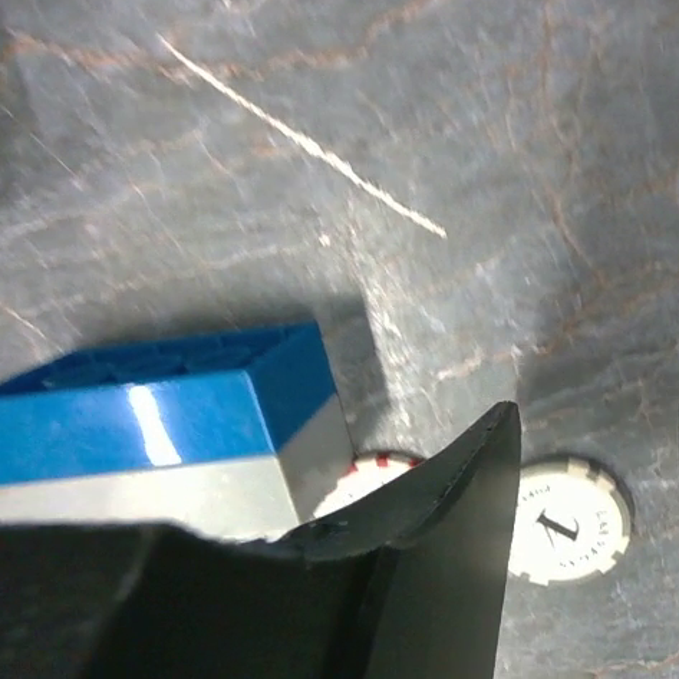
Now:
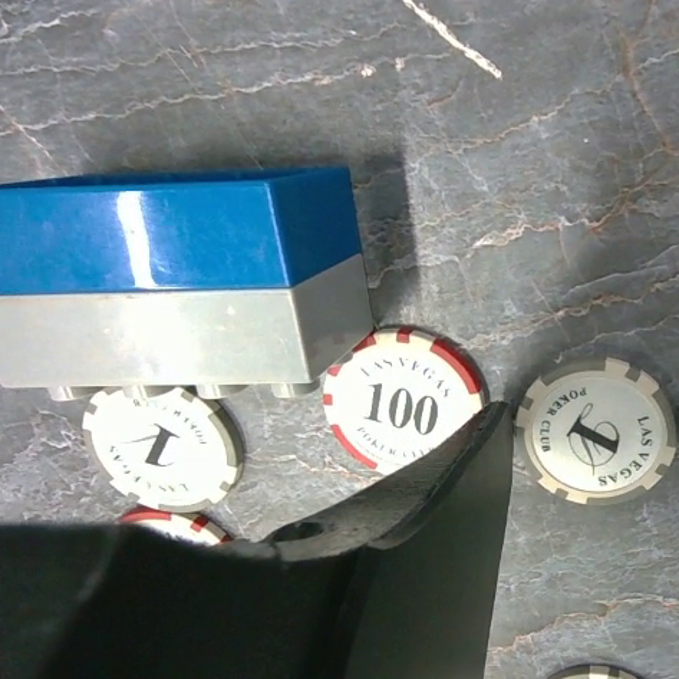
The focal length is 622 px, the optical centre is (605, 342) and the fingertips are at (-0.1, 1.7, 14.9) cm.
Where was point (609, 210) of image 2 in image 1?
[554, 337]
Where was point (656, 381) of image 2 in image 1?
[613, 478]
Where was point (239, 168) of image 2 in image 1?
[218, 332]
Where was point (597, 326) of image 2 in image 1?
[556, 435]
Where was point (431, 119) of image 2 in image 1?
[387, 275]
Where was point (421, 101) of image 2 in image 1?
[376, 260]
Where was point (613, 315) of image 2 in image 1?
[569, 424]
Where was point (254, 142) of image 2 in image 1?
[230, 309]
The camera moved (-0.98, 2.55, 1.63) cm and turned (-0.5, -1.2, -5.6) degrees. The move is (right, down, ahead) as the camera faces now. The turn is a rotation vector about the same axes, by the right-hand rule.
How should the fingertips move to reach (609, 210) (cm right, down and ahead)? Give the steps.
Same point in image 1: (554, 337)
Lens distortion: small
With the camera's turn undone = (554, 337) rotated by (0.5, 1.2, 5.6) degrees = (568, 327)
Disparity in y = 327 − 210 = 117 px
Pixels from centre = 327 − 342 = -15 px
Depth = (focal length × move down − pixels from centre × move ahead) / disparity = (622 × 2.55 − (-15) × 1.63) / 117 = (1586.1 − (-24.45)) / 117 = 1610.55 / 117 = 13.8 cm
Right of the camera = (x − centre x) × depth / focal length = (609 − 605) × 13.8 / 622 = 0.1 cm
Down from the camera = (y − centre y) × depth / focal length = (210 − 342) × 13.8 / 622 = -2.9 cm
Offset = (right, down, depth) − fingertips = (0.1, -2.9, 13.8) − (-0.1, 1.7, 14.9) = (0.2, -4.6, -1.1) cm
Between the fingers? no
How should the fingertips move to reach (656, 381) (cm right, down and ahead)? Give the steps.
Same point in image 1: (613, 478)
Lens distortion: small
With the camera's turn undone = (613, 478) rotated by (0.5, 1.2, 5.6) degrees = (613, 473)
Disparity in y = 473 − 381 = 92 px
Pixels from centre = 473 − 342 = 131 px
Depth = (focal length × move down − pixels from centre × move ahead) / disparity = (622 × 2.55 − 131 × 1.63) / 92 = (1586.1 − 213.53) / 92 = 1372.57 / 92 = 14.9 cm
Right of the camera = (x − centre x) × depth / focal length = (656 − 605) × 14.9 / 622 = 1.2 cm
Down from the camera = (y − centre y) × depth / focal length = (381 − 342) × 14.9 / 622 = 0.9 cm
Offset = (right, down, depth) − fingertips = (1.2, 0.9, 14.9) − (-0.1, 1.7, 14.9) = (1.3, -0.8, 0.0) cm
Between the fingers? maybe
